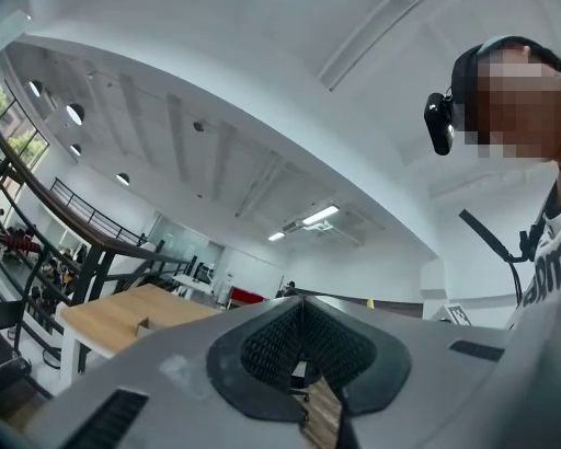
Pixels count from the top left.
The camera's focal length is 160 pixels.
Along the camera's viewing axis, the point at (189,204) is 6.25m out.
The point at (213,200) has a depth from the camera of 6.39m.
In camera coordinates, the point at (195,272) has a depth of 6.28m.
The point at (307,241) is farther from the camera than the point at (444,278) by 4.54m.
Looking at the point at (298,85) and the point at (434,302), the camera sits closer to the point at (298,85).
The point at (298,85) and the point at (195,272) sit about 6.91m from each other.
